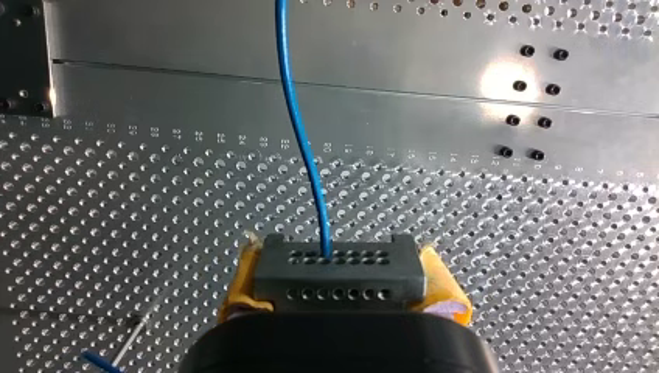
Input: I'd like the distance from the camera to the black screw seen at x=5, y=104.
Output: around 420 millimetres
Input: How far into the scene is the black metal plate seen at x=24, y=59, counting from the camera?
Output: around 409 millimetres
